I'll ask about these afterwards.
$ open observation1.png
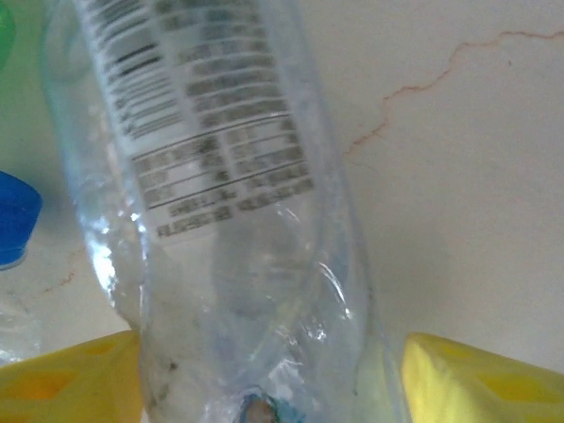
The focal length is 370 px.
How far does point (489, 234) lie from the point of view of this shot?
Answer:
10.2 centimetres
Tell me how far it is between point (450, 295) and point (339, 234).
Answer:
3.7 centimetres
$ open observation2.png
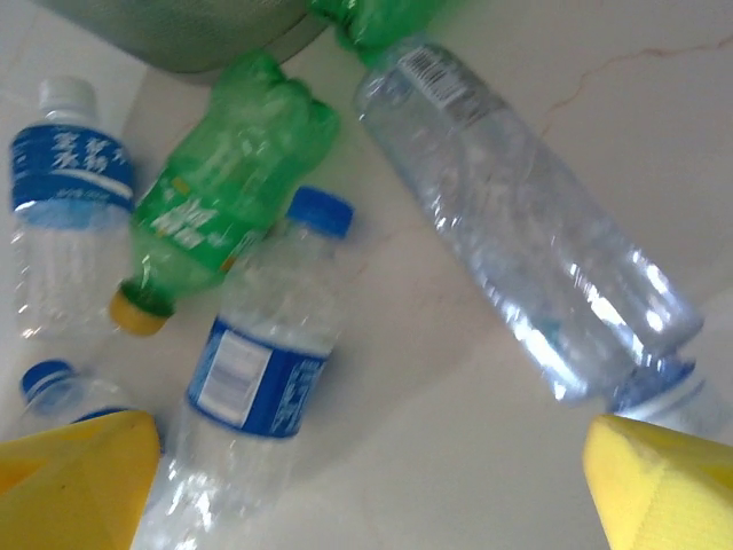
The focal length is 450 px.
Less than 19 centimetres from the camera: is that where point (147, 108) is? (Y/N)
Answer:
N
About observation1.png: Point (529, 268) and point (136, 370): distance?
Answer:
10.6 centimetres
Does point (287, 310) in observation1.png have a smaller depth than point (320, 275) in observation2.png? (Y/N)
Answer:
Y
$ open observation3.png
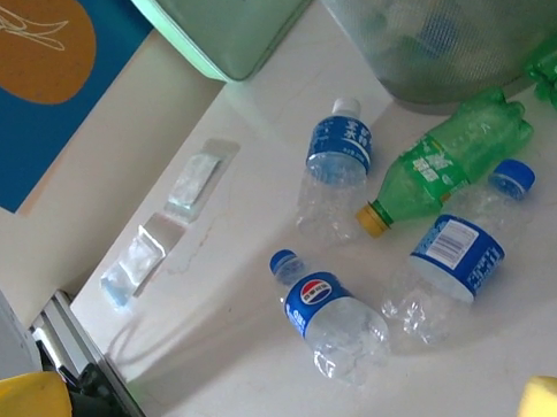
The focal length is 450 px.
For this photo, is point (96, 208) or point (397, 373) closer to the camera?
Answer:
point (397, 373)
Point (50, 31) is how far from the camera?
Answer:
65.0 centimetres
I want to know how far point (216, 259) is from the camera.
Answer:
55.2 centimetres
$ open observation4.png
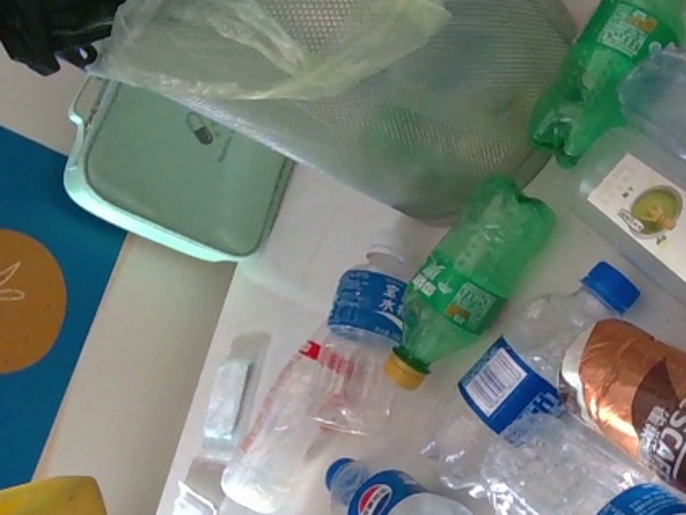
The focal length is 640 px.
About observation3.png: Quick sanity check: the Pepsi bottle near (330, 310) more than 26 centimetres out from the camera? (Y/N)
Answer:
Y
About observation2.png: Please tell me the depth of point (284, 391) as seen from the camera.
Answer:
19.4 centimetres
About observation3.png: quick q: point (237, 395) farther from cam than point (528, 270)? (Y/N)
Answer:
Y
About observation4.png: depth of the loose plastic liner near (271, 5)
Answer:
33.7 centimetres
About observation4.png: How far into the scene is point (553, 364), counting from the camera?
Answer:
33.9 centimetres
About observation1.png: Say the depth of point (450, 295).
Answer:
10.6 centimetres
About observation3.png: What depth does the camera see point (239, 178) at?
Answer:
61.0 centimetres
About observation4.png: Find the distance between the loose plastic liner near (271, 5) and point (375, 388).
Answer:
27.1 centimetres
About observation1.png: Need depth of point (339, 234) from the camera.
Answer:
10.3 centimetres
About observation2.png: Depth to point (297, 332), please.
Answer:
19.4 centimetres
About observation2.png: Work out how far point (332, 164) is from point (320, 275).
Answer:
6.8 centimetres
